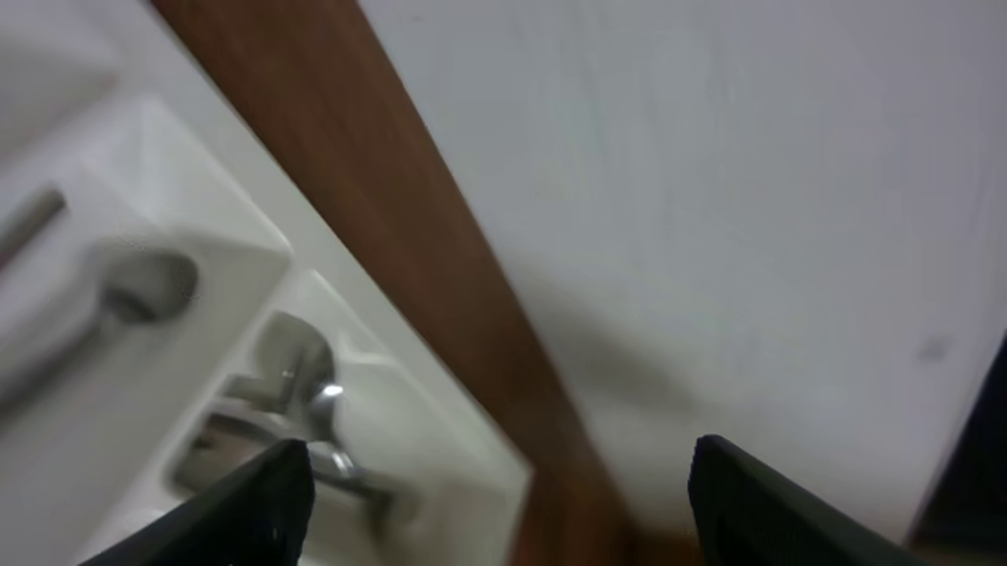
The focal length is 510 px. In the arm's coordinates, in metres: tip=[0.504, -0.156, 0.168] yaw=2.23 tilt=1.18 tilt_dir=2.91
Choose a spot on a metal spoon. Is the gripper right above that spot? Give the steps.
Metal spoon: at (148, 282)
Spot straight below the gripper: (79, 416)
Gap right in the picture ~ 0.019 m
Gap up in the picture ~ 0.049 m
Picture right, in the arm's axes = (cos(yaw), sin(yaw)) = (cos(2.23), sin(2.23)) = (-0.612, 0.790)
Picture up, in the arm's axes = (-sin(yaw), cos(yaw)) = (-0.790, -0.612)
Move = gap right * picture right + gap up * picture up = 0.019 * (-0.612, 0.790) + 0.049 * (-0.790, -0.612) = (-0.050, -0.015) m
New position = tip + move = (0.504, -0.156) + (-0.050, -0.015) = (0.454, -0.171) m
Length of the move = sqrt((-0.050)**2 + (-0.015)**2) = 0.052 m
Lined up (within 0.02 m)? 0.052 >= 0.02, so no
